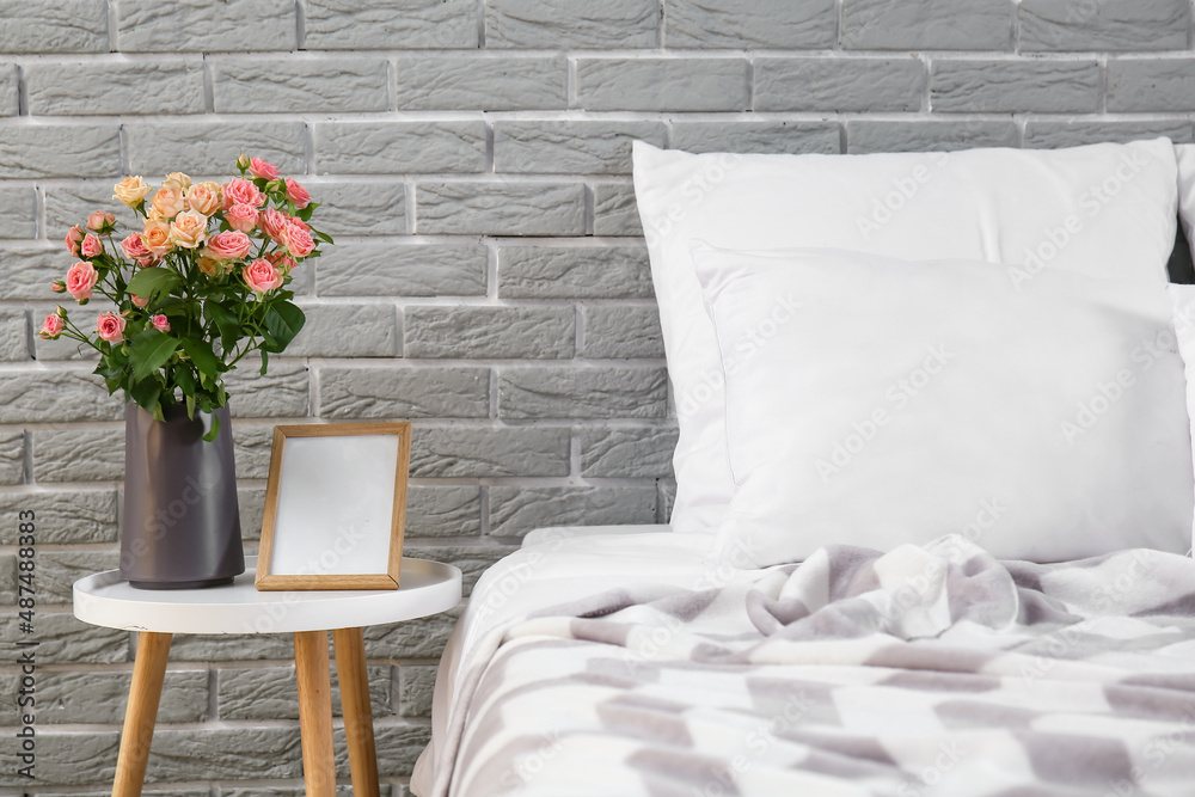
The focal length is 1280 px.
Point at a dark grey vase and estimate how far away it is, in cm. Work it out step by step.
Location: (178, 501)
Endpoints: (173, 405), (183, 587)
Size in the image = sqrt((183 - 173)**2 + (587 - 405)**2) = 182 px
Real size ~ 20.1 cm
Depth = focal length * real size / size in the image = 1280 * 20.1 / 182 = 141.4 cm
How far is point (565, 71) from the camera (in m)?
1.70
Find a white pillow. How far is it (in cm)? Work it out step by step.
Location: (878, 220)
Endpoints: (659, 301), (1170, 163)
Size in the image = sqrt((1170 - 659)**2 + (301 - 163)**2) = 529 px
Real size ~ 63.4 cm
Depth = focal length * real size / size in the image = 1280 * 63.4 / 529 = 153.4 cm
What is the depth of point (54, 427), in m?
1.70
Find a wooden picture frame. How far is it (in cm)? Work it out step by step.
Location: (335, 507)
Endpoints: (304, 588), (367, 423)
Size in the image = sqrt((367 - 304)**2 + (588 - 423)**2) = 177 px
Real size ~ 20.3 cm
Depth = focal length * real size / size in the image = 1280 * 20.3 / 177 = 146.8 cm
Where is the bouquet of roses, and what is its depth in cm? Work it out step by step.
Location: (190, 284)
Endpoints: (95, 371), (300, 187)
Size in the image = sqrt((300 - 95)**2 + (371 - 187)**2) = 275 px
Real size ~ 30.3 cm
Depth = focal length * real size / size in the image = 1280 * 30.3 / 275 = 141.0 cm
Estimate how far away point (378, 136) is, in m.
1.69
